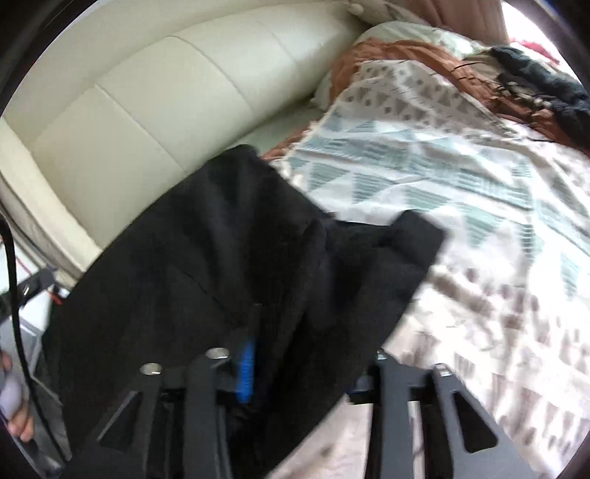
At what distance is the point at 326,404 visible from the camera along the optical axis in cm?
7.0

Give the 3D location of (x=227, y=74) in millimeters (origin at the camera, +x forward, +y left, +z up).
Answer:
(395, 162, 416)

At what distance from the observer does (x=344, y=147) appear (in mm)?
369

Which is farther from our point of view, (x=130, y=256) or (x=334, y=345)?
(x=130, y=256)

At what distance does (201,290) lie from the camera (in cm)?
13.3

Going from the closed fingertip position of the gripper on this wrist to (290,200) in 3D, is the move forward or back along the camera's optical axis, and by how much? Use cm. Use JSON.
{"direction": "forward", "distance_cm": 2.8}

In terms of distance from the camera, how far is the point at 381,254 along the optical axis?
0.10 metres

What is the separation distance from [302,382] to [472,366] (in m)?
0.15

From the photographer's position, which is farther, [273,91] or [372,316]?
[273,91]

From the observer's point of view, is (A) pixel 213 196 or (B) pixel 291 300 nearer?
(B) pixel 291 300

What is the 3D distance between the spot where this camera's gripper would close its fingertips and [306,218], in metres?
0.06

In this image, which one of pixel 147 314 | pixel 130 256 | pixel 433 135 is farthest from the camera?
pixel 433 135

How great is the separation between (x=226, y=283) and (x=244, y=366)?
0.226ft

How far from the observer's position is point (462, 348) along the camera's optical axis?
141 mm

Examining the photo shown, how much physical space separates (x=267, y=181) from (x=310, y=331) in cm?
13.3

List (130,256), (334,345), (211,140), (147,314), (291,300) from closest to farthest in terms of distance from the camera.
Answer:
(334,345), (291,300), (147,314), (130,256), (211,140)

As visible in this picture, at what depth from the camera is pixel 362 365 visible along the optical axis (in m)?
0.07

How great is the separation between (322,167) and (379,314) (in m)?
0.32

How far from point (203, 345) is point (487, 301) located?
23.3 cm

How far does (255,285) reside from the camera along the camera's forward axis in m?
0.12

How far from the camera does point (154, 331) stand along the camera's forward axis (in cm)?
11.8

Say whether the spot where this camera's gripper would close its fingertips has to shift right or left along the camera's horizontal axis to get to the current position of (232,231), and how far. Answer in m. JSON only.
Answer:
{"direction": "left", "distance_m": 0.047}

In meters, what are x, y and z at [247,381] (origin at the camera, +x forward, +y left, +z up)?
(0.066, 0.016, -0.043)

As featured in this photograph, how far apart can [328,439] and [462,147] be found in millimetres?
434

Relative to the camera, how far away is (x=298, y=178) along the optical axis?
34.5 cm

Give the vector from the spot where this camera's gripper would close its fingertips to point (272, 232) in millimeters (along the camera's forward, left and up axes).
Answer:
(16, 16, 49)

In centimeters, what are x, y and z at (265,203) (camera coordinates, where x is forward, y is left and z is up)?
(16.7, 2.3, 3.6)
